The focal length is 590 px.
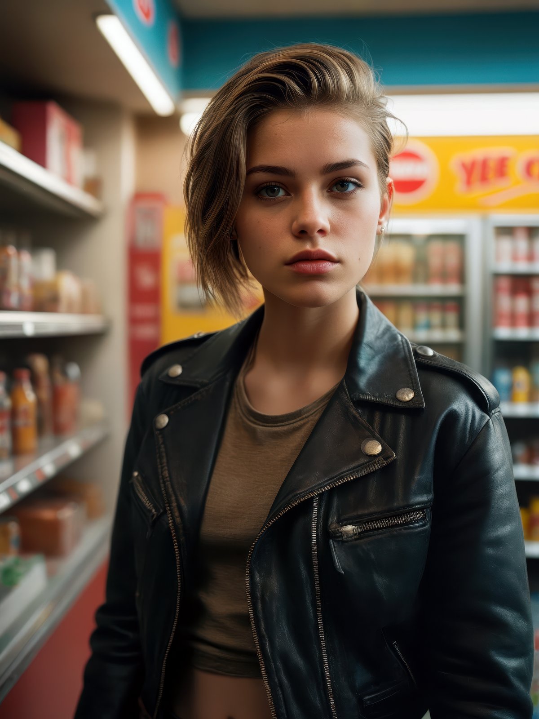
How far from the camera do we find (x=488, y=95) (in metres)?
3.57

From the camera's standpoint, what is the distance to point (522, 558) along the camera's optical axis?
2.92 ft

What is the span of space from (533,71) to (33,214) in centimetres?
300

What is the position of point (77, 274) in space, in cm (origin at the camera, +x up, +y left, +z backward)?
(50, 112, -348)

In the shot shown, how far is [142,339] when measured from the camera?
3773 millimetres

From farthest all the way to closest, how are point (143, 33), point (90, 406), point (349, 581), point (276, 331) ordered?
point (90, 406) > point (143, 33) > point (276, 331) > point (349, 581)

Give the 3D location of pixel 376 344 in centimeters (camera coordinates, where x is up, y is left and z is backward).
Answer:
(3, -19, -103)

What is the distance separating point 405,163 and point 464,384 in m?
3.12

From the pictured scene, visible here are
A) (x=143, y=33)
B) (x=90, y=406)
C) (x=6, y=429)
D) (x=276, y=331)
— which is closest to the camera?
(x=276, y=331)

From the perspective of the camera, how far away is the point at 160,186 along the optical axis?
13.9 feet

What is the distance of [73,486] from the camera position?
3.32 metres

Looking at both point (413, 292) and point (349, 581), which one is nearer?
point (349, 581)

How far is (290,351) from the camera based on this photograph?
1092 mm

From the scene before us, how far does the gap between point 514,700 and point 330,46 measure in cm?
105

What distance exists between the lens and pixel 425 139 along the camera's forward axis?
372 cm

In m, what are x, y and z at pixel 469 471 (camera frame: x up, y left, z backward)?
(-0.16, -0.29, -0.86)

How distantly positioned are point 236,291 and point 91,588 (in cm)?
190

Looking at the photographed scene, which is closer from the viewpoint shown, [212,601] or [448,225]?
[212,601]

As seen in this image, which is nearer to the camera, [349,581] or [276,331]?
[349,581]

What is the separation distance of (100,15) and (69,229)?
1422mm

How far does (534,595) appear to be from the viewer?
11.0 feet

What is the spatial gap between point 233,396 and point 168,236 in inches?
107

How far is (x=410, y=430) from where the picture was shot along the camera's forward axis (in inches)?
36.0
